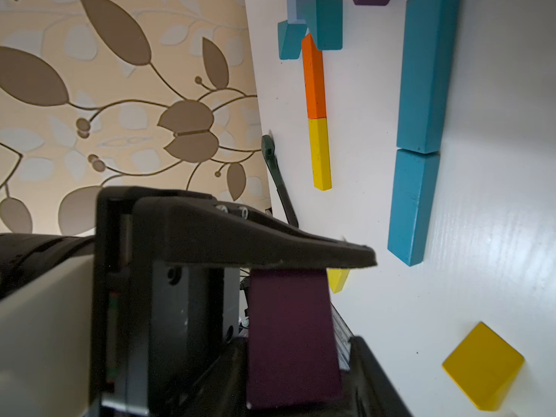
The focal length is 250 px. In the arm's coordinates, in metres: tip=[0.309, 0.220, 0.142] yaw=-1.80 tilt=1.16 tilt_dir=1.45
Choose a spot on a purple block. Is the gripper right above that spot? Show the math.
Purple block: at (294, 370)
Going straight down, the gripper lands at: (521, 250)
Offset right in the picture: about 0.006 m (measured in the arm's xy plane; from this camera angle, the point appears left of the landing spot)
Offset up in the picture: about 0.000 m
Picture right, in the arm's axes = (cos(yaw), sin(yaw)) = (cos(-1.80), sin(-1.80)) = (-0.227, -0.974)
Picture up, in the arm's axes = (-sin(yaw), cos(yaw)) = (0.974, -0.227)
Move = offset right * picture right + offset up * picture up = 0.006 * (-0.227, -0.974) + 0.000 * (0.974, -0.227) = (-0.001, -0.006) m
Goal = tip + move = (0.309, 0.220) + (-0.001, -0.006) = (0.308, 0.214) m
Length of the move = sqrt((-0.001)^2 + (-0.006)^2) = 0.006 m
Lined up (within 0.02 m)? 0.006 < 0.02, so yes
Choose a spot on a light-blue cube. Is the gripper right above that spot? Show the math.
Light-blue cube: at (416, 168)
Going straight down, the gripper lands at: (521, 250)
Offset right in the picture: about -0.071 m
Offset up in the picture: about 0.021 m
Picture right, in the arm's axes = (cos(yaw), sin(yaw)) = (cos(-1.80), sin(-1.80)) = (-0.227, -0.974)
Picture up, in the arm's axes = (-sin(yaw), cos(yaw)) = (0.974, -0.227)
Move = offset right * picture right + offset up * picture up = -0.071 * (-0.227, -0.974) + 0.021 * (0.974, -0.227) = (0.037, 0.064) m
Goal = tip + move = (0.309, 0.220) + (0.037, 0.064) = (0.346, 0.284) m
Length of the move = sqrt(0.037^2 + 0.064^2) = 0.074 m
Lined up (within 0.02 m)? 0.074 >= 0.02, so no
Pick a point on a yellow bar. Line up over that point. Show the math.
Yellow bar: at (316, 124)
Going straight down, the gripper lands at: (521, 250)
Offset right in the picture: about -0.226 m
Offset up in the picture: about 0.013 m
Picture right, in the arm's axes = (cos(yaw), sin(yaw)) = (cos(-1.80), sin(-1.80)) = (-0.227, -0.974)
Picture up, in the arm's axes = (-sin(yaw), cos(yaw)) = (0.974, -0.227)
Move = offset right * picture right + offset up * picture up = -0.226 * (-0.227, -0.974) + 0.013 * (0.974, -0.227) = (0.064, 0.217) m
Goal = tip + move = (0.309, 0.220) + (0.064, 0.217) = (0.373, 0.437) m
Length of the move = sqrt(0.064^2 + 0.217^2) = 0.226 m
Lined up already (within 0.02 m)? 0.226 >= 0.02, so no
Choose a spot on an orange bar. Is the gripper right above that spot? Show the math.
Orange bar: at (313, 86)
Going straight down, the gripper lands at: (521, 250)
Offset right in the picture: about -0.233 m
Offset up in the picture: about 0.051 m
Picture right, in the arm's axes = (cos(yaw), sin(yaw)) = (cos(-1.80), sin(-1.80)) = (-0.227, -0.974)
Picture up, in the arm's axes = (-sin(yaw), cos(yaw)) = (0.974, -0.227)
Move = offset right * picture right + offset up * picture up = -0.233 * (-0.227, -0.974) + 0.051 * (0.974, -0.227) = (0.103, 0.215) m
Goal = tip + move = (0.309, 0.220) + (0.103, 0.215) = (0.412, 0.435) m
Length of the move = sqrt(0.103^2 + 0.215^2) = 0.238 m
Lined up (within 0.02 m)? 0.238 >= 0.02, so no
